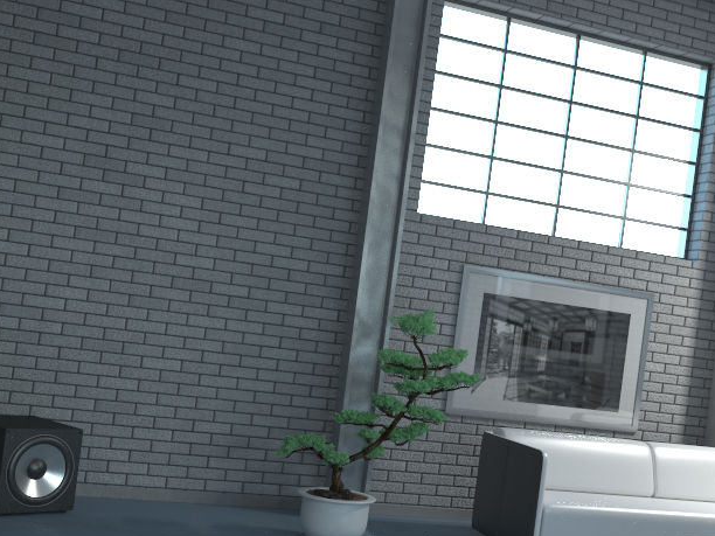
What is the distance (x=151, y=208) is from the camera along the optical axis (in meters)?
6.41

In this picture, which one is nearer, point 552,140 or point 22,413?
point 22,413

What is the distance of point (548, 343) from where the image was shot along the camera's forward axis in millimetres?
7096

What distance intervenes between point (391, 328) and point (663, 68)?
2885 millimetres

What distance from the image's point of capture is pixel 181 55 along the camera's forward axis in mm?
6482

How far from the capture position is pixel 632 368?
286 inches

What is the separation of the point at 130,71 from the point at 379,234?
1772 mm

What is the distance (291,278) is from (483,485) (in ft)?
5.82

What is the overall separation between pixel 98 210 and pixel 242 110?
1069 millimetres

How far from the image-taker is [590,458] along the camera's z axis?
20.8 ft

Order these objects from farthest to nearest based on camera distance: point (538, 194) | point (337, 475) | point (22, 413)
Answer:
point (538, 194), point (22, 413), point (337, 475)

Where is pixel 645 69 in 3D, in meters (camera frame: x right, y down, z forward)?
(2.12, -1.46, 7.58)

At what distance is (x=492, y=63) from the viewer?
7.25 meters

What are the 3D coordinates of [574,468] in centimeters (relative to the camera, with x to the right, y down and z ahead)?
(134, 124, 627)

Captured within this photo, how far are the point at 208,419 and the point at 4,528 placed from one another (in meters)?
1.55

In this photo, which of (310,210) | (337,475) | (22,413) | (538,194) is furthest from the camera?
(538,194)

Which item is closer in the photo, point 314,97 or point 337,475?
point 337,475

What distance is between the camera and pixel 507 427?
20.9 ft

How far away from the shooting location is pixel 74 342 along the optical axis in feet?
20.6

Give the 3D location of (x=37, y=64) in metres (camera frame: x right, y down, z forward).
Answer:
(-1.84, -1.17, 6.26)

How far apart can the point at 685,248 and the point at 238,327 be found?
11.1ft

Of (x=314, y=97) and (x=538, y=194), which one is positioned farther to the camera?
(x=538, y=194)

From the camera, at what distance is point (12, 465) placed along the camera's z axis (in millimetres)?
5455
